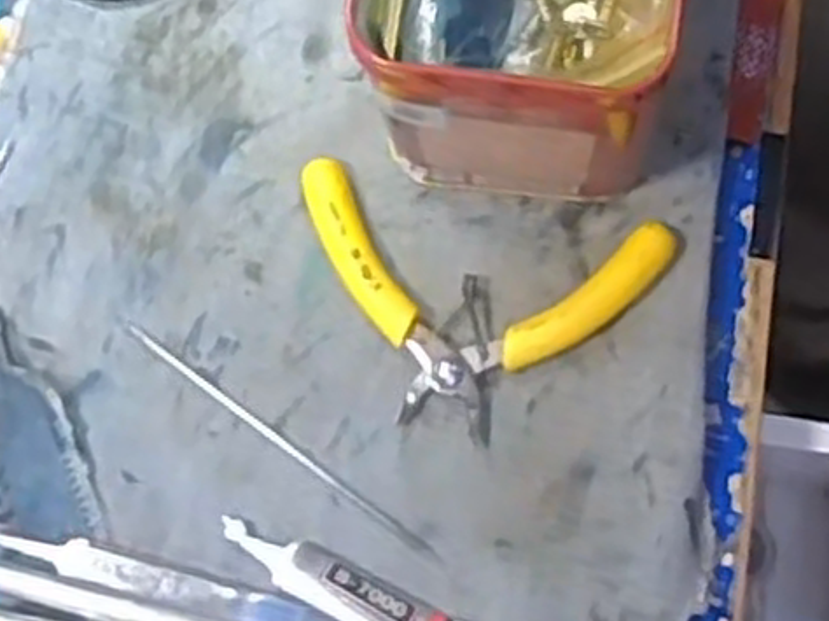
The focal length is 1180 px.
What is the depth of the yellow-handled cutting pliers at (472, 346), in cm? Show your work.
Edges: (299, 178), (681, 252)
Actual span across the view ≈ 11.0 cm
Span in the image = √((681 − 299)² + (252 − 178)²) = 389 px
Distance from the camera = focal length × actual span ÷ span in the image = 1180 × 11.0 ÷ 389 = 33.4 cm
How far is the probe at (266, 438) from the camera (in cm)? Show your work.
Edges: (129, 330), (435, 558)
Actual span across the view ≈ 10.6 cm
Span in the image = √((435 − 129)² + (558 − 330)²) = 382 px
Distance from the camera = focal length × actual span ÷ span in the image = 1180 × 10.6 ÷ 382 = 32.7 cm
